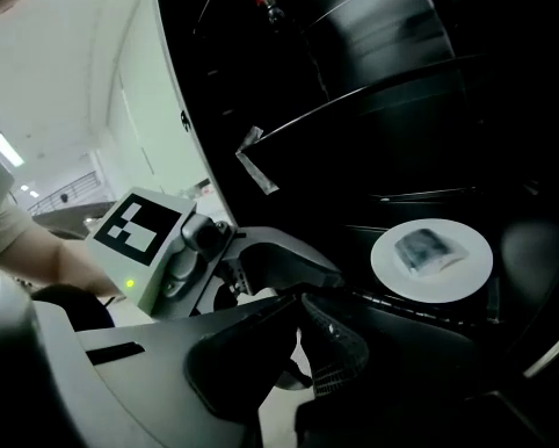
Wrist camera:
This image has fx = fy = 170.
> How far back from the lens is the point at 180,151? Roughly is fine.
I'd estimate 49 in.
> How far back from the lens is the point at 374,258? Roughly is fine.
I'd estimate 8 in.
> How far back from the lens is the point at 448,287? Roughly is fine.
I'd estimate 5 in.
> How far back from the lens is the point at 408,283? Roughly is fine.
I'd estimate 6 in.
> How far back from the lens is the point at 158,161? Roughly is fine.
I'd estimate 61 in.
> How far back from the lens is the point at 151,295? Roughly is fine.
I'd estimate 4 in.
